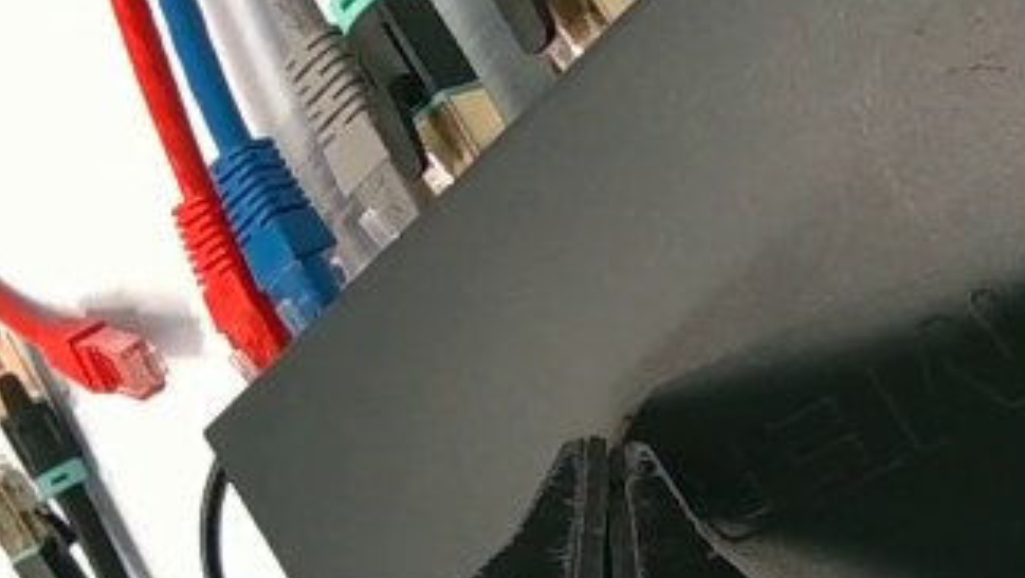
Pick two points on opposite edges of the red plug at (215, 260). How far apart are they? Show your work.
Physical size: about 3.1 cm
Opposite edges: (185, 201), (269, 362)
Size in the image = sqrt((269 - 185)^2 + (362 - 201)^2) = 182 px
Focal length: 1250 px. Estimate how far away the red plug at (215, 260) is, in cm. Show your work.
Distance from the camera = focal length * physical size / size in the image = 1250 * 3.1 / 182 = 21.3 cm
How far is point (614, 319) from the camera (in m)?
0.157
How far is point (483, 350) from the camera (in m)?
0.172
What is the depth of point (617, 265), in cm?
15.5
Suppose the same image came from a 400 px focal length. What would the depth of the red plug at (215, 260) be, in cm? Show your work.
Distance from the camera = focal length * physical size / size in the image = 400 * 3.1 / 182 = 6.8 cm
